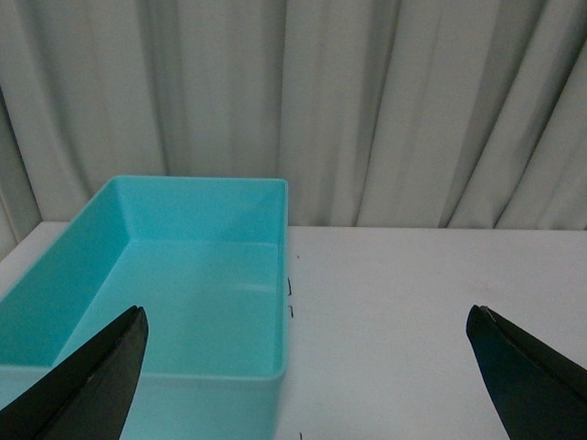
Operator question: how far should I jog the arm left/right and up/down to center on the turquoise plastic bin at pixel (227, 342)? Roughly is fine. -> 5 centimetres to the left and 25 centimetres down.
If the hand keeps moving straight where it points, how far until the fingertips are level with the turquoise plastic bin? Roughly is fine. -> Approx. 22 centimetres.
